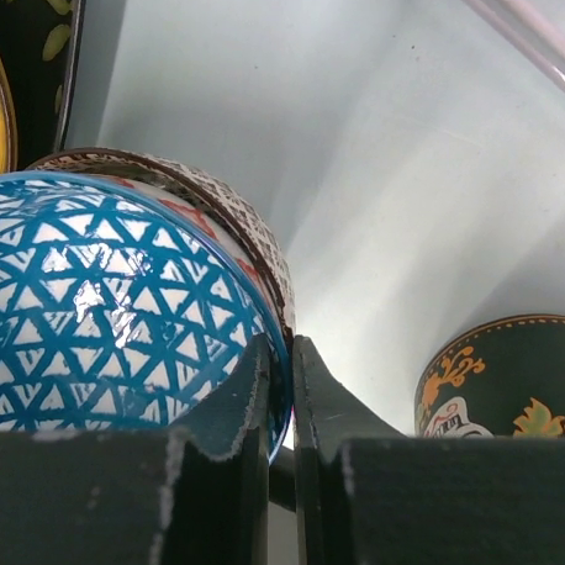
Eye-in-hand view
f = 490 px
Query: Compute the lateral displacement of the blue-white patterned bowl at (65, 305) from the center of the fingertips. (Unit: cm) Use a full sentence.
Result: The lateral move that lines the hand up with the blue-white patterned bowl at (65, 305) is 7.5 cm left.
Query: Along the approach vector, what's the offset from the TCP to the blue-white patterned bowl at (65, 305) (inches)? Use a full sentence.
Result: Measured along the approach axis, the fingertips are short of the blue-white patterned bowl at (65, 305) by 0.8 in.
